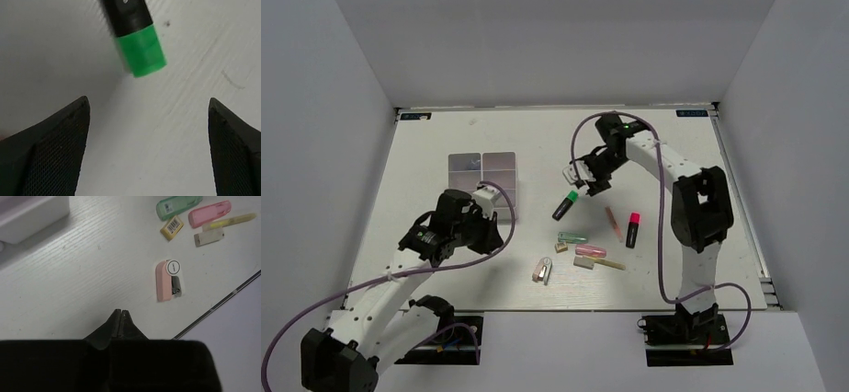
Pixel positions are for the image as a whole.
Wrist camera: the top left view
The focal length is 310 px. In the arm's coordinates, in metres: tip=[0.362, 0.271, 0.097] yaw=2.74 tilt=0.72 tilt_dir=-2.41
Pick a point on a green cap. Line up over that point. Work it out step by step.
Green cap: at (142, 51)
Going straight down, the gripper lands at: (111, 66)
Gap right in the image: about 0.018 m
Gap up in the image: about 0.013 m
Image right, in the arm's axes = (cos(yaw), sin(yaw)) = (cos(2.74), sin(2.74)) = (-0.920, 0.391)
Image up, in the arm's axes = (-sin(yaw), cos(yaw)) = (-0.391, -0.920)
Move = gap right * image right + gap up * image up = 0.018 * (-0.920, 0.391) + 0.013 * (-0.391, -0.920) = (-0.022, -0.005) m
New position = tip + move = (0.362, 0.271) + (-0.022, -0.005) = (0.340, 0.266) m
Distance to move = sqrt((-0.022)^2 + (-0.005)^2) = 0.023 m
Already lined up (within 0.02 m)? 0.023 >= 0.02, so no
